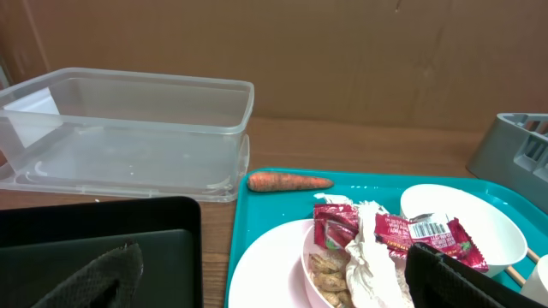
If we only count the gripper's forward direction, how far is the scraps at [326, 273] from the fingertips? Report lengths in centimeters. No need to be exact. 11
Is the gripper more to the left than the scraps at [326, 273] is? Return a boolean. true
